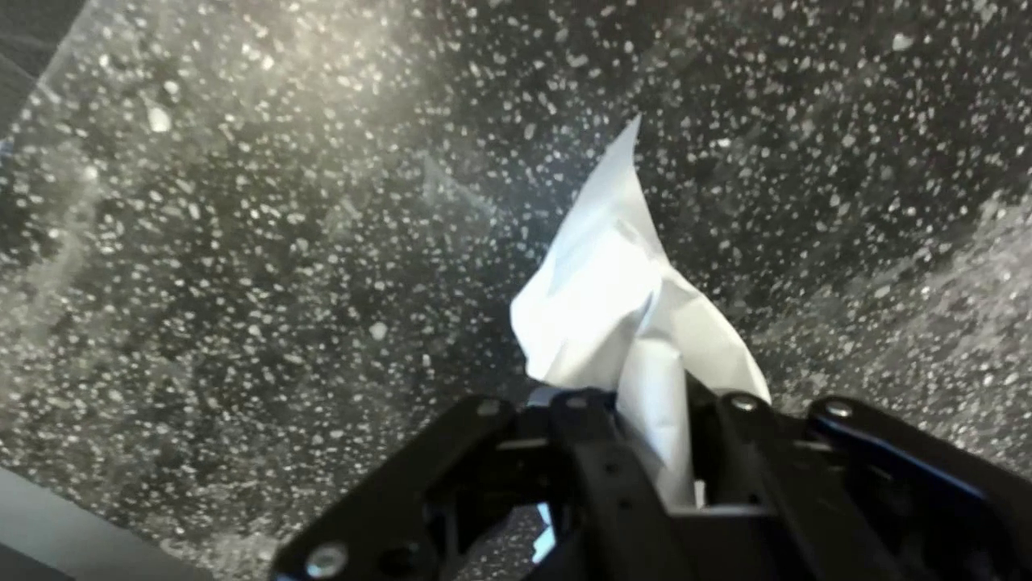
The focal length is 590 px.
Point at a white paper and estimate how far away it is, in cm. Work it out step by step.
Location: (617, 328)
Edge pixels: (530, 374), (702, 293)
Size in pixels = √((702 - 530)² + (374 - 293)²) = 190 px
Actual size ≈ 4.8 cm
Distance = focal length · actual size / size in pixels = 590 · 4.8 / 190 = 14.9 cm
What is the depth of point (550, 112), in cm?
13.9
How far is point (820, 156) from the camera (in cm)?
14.5
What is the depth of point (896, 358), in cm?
17.3
